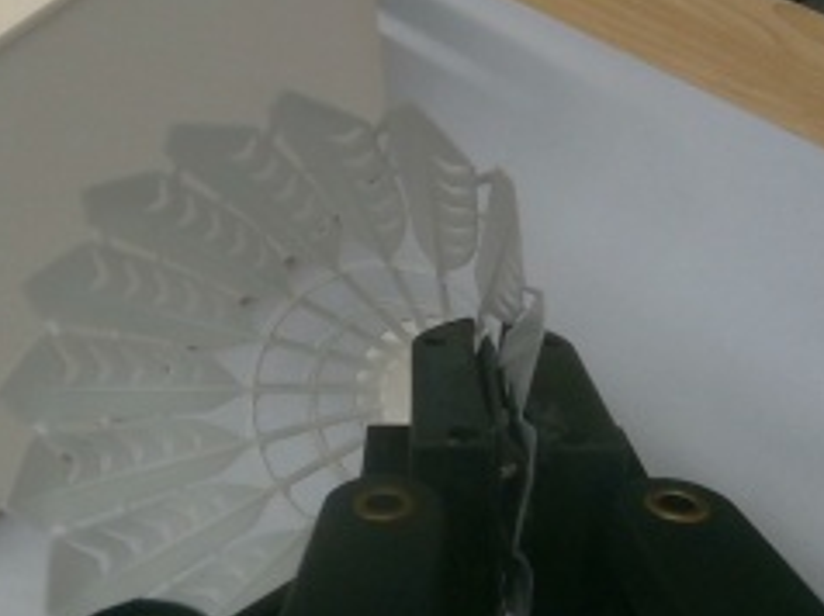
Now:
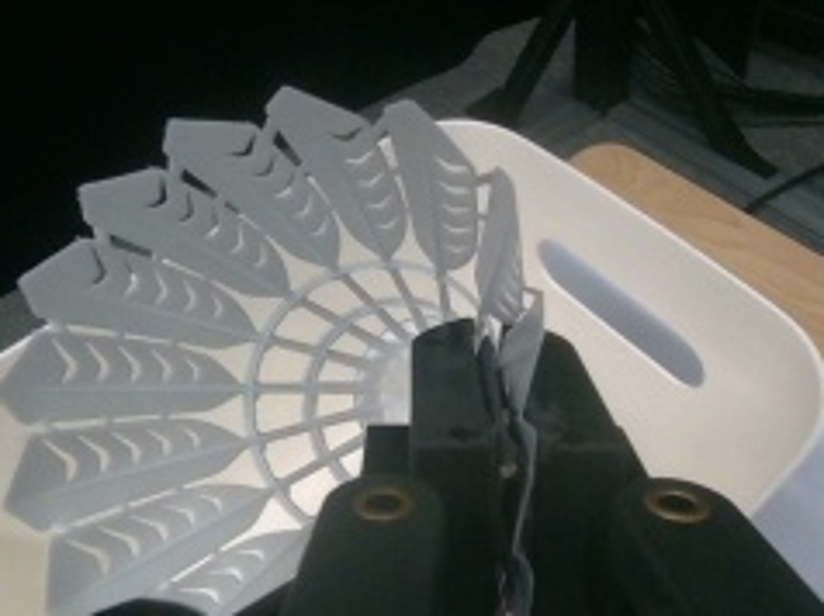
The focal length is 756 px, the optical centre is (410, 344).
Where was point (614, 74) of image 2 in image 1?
out of view
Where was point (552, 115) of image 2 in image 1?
out of view
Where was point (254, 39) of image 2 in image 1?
out of view
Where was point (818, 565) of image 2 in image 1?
[500, 138]
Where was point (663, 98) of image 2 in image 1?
out of view
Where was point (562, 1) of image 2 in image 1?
out of view
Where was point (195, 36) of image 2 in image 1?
out of view
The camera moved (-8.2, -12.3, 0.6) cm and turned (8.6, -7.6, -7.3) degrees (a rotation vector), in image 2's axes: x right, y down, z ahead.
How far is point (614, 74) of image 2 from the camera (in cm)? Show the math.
Same point in image 1: out of view, so can't triangulate
Depth ≈ 145.7 cm
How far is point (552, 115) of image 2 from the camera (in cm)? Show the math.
Same point in image 1: out of view, so can't triangulate
Depth ≈ 150.7 cm
